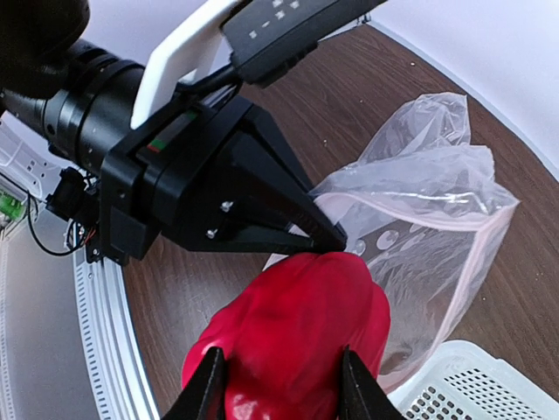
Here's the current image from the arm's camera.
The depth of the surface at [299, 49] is 7.7 cm.
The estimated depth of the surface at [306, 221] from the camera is 13.1 cm.
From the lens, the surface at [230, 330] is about 9.4 cm away.
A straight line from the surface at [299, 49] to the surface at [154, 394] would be 45.8 cm long.
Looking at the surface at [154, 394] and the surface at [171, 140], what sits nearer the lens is the surface at [171, 140].
